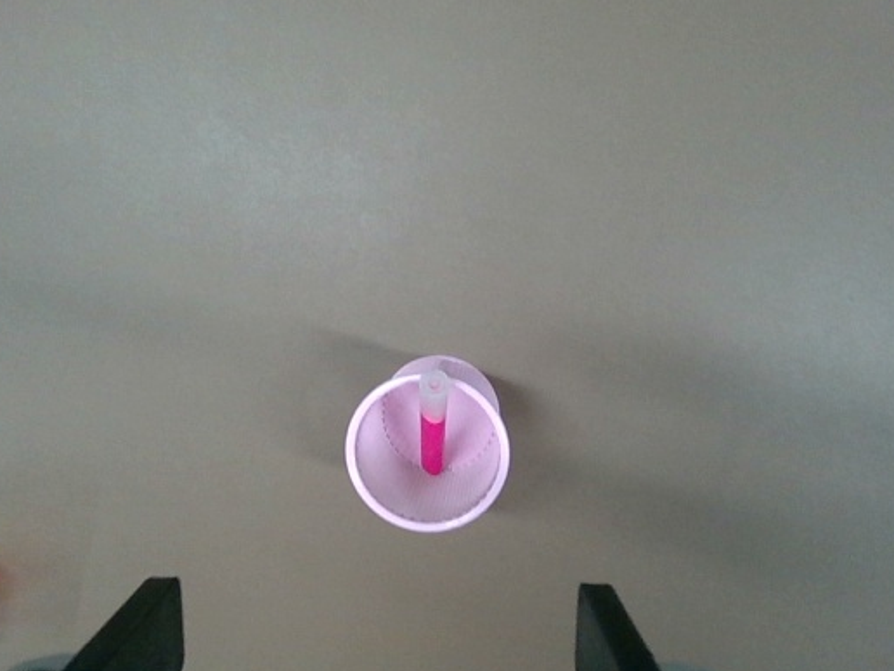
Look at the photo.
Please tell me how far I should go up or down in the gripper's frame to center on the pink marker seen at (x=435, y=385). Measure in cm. 3.7 up
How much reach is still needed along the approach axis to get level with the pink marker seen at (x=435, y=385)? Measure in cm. 18.6
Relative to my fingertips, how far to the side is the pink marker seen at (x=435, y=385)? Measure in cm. 1.7 to the right
